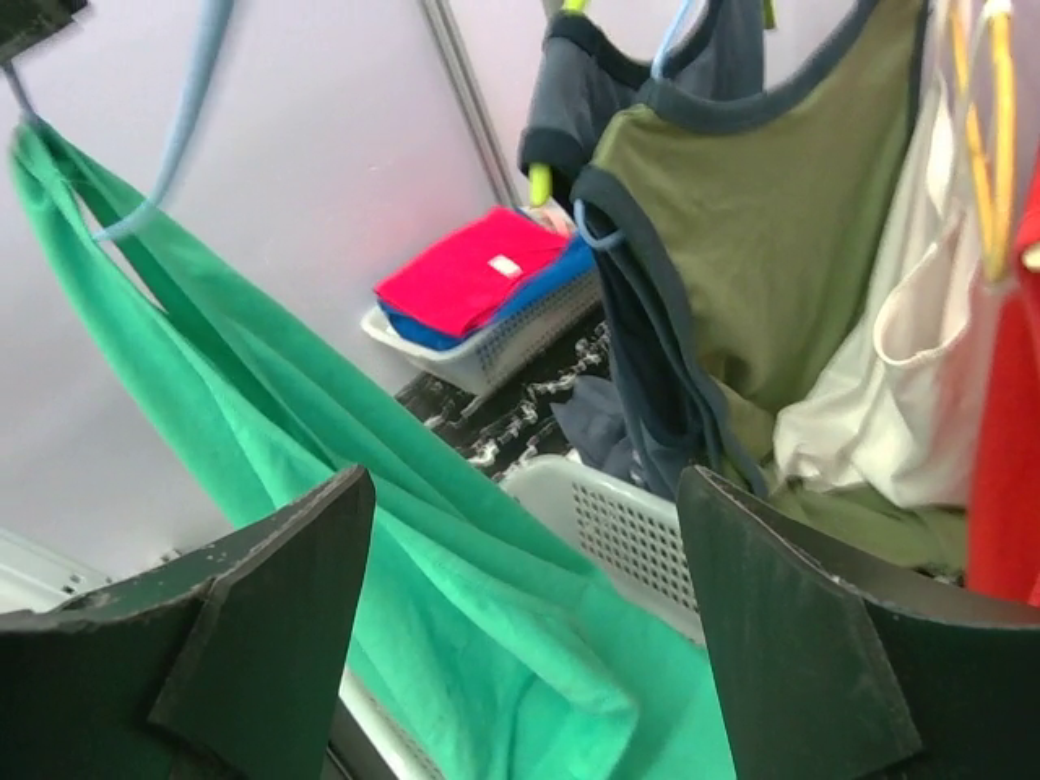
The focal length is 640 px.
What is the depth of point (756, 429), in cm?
49.4
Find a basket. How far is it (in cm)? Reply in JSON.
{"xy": [504, 348], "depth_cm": 84.7}
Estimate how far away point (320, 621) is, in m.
0.112
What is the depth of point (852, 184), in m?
0.458
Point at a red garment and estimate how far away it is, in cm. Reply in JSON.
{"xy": [452, 288], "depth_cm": 89.1}
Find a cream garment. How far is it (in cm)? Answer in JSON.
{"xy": [922, 390], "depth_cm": 35.7}
